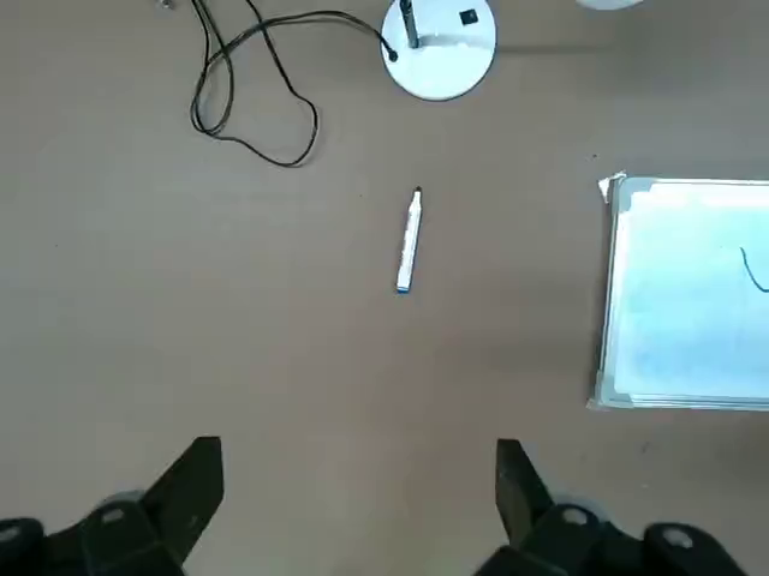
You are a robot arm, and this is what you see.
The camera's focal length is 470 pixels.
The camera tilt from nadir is 7 degrees.
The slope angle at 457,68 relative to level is 5 degrees.
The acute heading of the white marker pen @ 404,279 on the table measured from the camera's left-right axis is 81 degrees.
